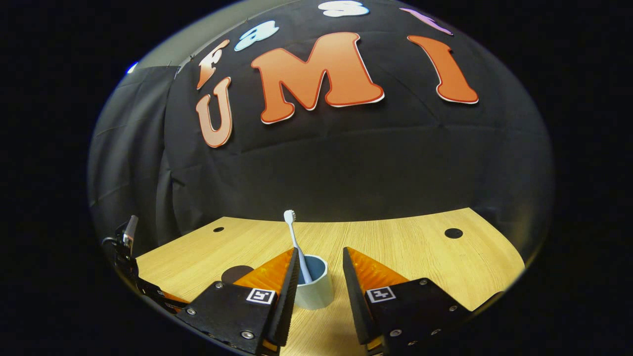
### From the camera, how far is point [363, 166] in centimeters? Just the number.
41.7

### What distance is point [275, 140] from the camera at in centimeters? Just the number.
46.6

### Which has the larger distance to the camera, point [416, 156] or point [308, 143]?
point [308, 143]

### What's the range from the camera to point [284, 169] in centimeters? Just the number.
50.3

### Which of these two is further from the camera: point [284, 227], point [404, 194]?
point [284, 227]

